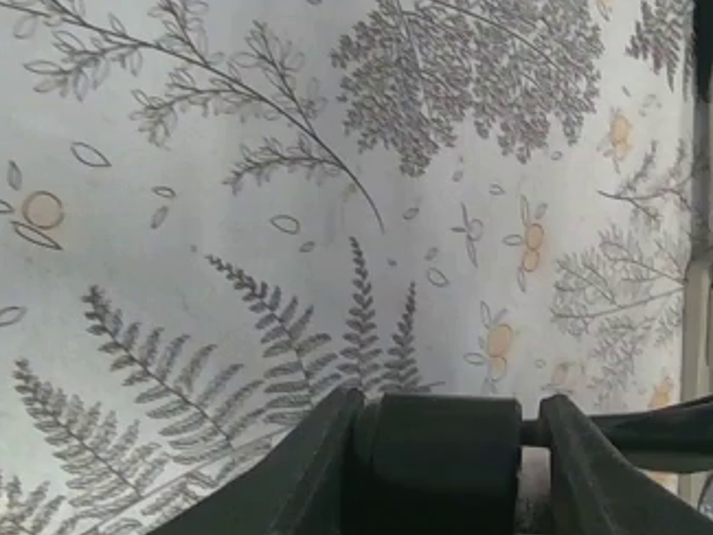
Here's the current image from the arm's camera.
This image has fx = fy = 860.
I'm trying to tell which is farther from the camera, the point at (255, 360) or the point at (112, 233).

In this photo, of the point at (255, 360) and the point at (112, 233), the more distant one is the point at (255, 360).

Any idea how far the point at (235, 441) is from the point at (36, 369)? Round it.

Straight-line distance, the point at (235, 441) to the point at (36, 369): 2 inches.

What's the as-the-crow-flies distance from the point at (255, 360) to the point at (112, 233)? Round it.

distance from the point at (255, 360) to the point at (112, 233) is roughly 2 inches

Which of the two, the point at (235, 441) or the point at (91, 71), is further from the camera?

Of the point at (235, 441) and the point at (91, 71), the camera is farther from the point at (235, 441).

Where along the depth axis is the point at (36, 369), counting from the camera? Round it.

Seen from the camera, the point at (36, 369) lies at a depth of 7 inches.

